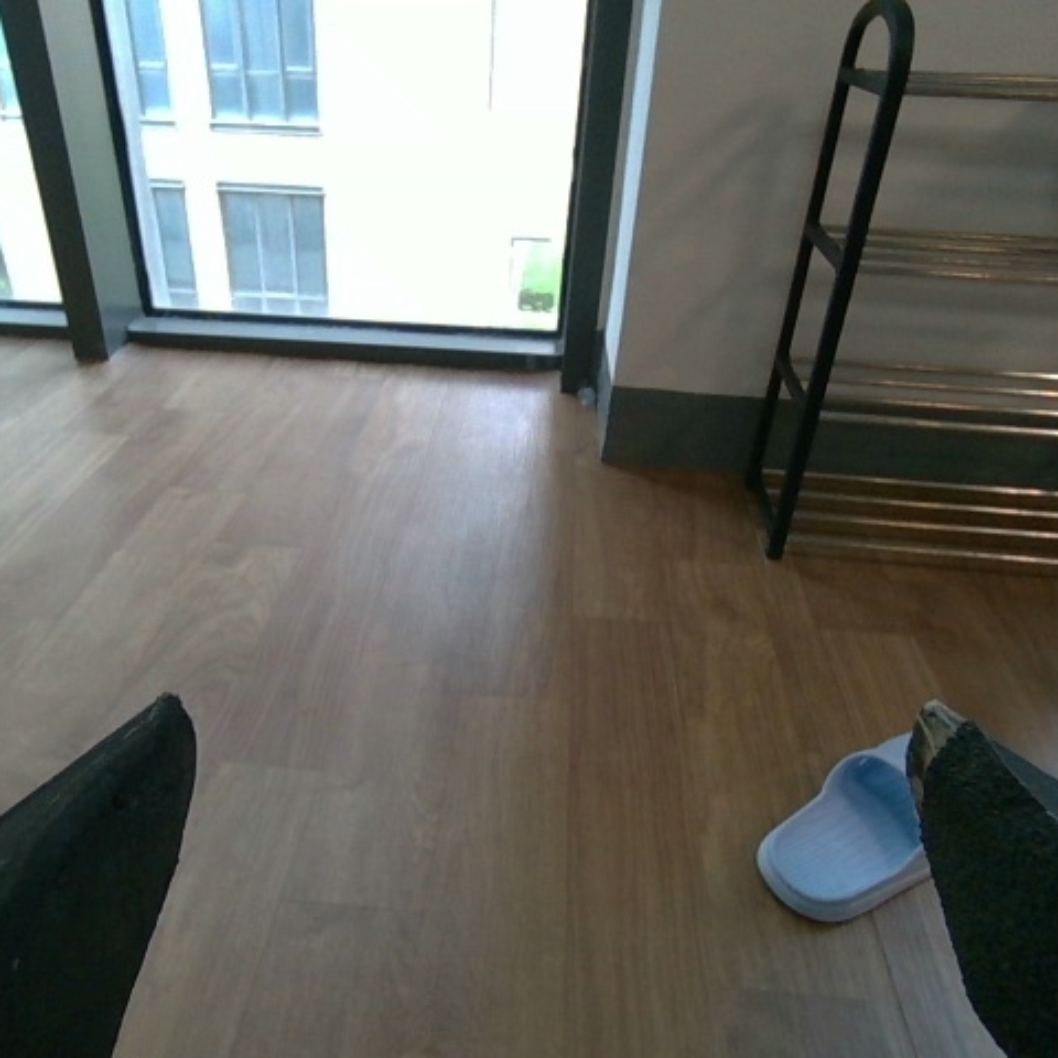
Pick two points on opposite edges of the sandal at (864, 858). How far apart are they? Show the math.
Real size ~ 9.3 cm
Edges: (824, 786), (887, 899)
Size in the image = sqrt((887 - 824)**2 + (899 - 786)**2) = 129 px
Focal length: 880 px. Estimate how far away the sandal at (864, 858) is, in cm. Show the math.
Distance = focal length * real size / size in the image = 880 * 9.3 / 129 = 63.4 cm
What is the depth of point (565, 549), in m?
1.075
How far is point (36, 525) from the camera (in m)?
1.110
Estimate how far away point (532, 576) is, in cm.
102.2
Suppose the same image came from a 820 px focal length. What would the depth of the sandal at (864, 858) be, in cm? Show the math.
Distance = focal length * real size / size in the image = 820 * 9.3 / 129 = 59.1 cm
